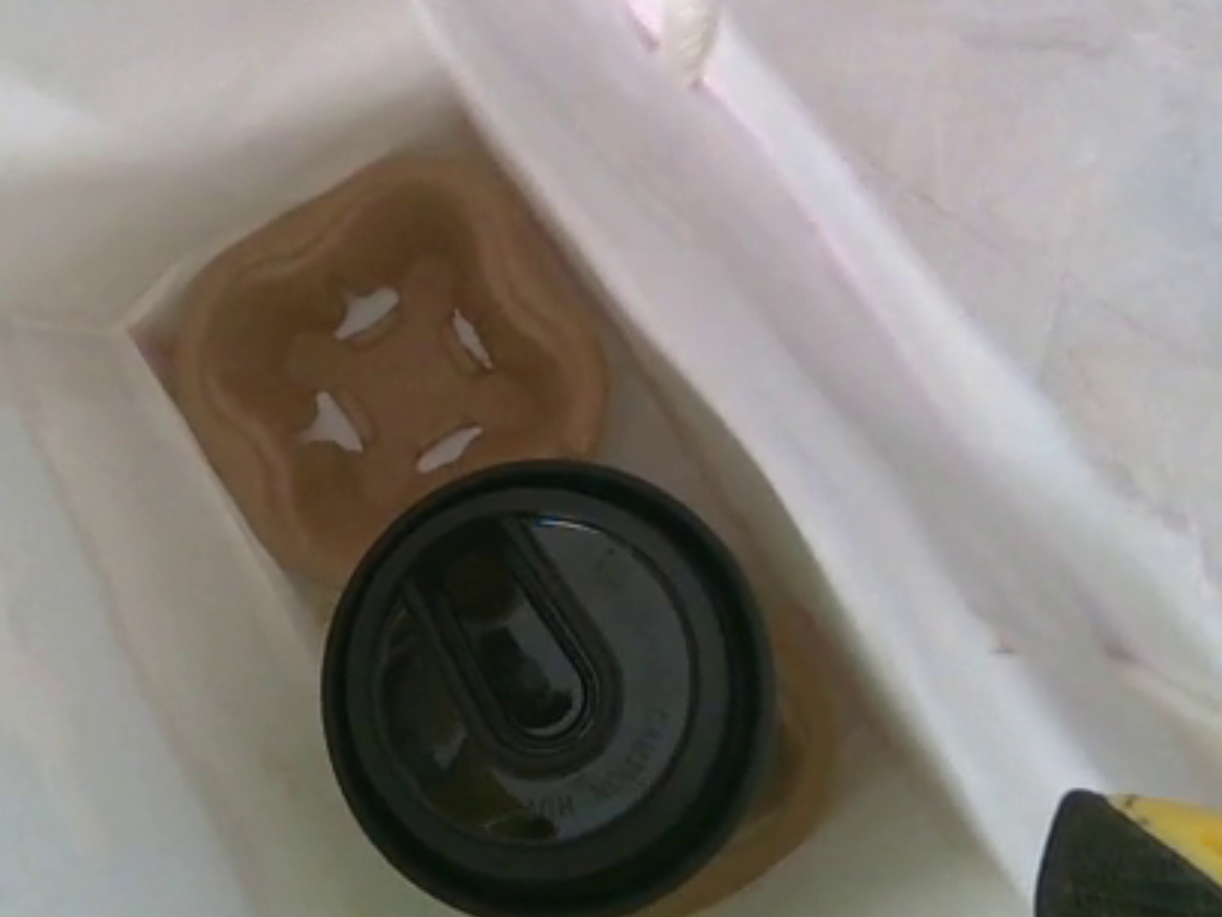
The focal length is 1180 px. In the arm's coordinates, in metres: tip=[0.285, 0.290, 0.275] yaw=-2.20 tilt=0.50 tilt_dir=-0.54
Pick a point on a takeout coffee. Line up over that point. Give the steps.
Takeout coffee: at (546, 690)
Where the gripper would land: (521, 636)
Error right in the picture ~ 0.005 m
Error up in the picture ~ -0.010 m
Picture right, in the arm's axes = (cos(yaw), sin(yaw)) = (cos(-2.20), sin(-2.20)) = (-0.589, -0.808)
Picture up, in the arm's axes = (-sin(yaw), cos(yaw)) = (0.808, -0.589)
Move = error right * picture right + error up * picture up = 0.005 * (-0.589, -0.808) + (-0.010) * (0.808, -0.589) = (-0.011, 0.002) m
New position = tip + move = (0.285, 0.290) + (-0.011, 0.002) = (0.274, 0.292) m
Length of the move = sqrt((-0.011)**2 + 0.002**2) = 0.011 m
Already lined up (within 0.02 m)? 0.011 < 0.02, so yes
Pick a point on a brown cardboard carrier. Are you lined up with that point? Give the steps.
Brown cardboard carrier: at (381, 340)
Where the gripper would land: (521, 636)
Error right in the picture ~ -0.043 m
Error up in the picture ~ 0.070 m
Picture right, in the arm's axes = (cos(yaw), sin(yaw)) = (cos(-2.20), sin(-2.20)) = (-0.589, -0.808)
Picture up, in the arm's axes = (-sin(yaw), cos(yaw)) = (0.808, -0.589)
Move = error right * picture right + error up * picture up = -0.043 * (-0.589, -0.808) + 0.070 * (0.808, -0.589) = (0.082, -0.006) m
New position = tip + move = (0.285, 0.290) + (0.082, -0.006) = (0.367, 0.284) m
Length of the move = sqrt(0.082**2 + (-0.006)**2) = 0.082 m
Lined up (within 0.02 m)? 0.082 >= 0.02, so no
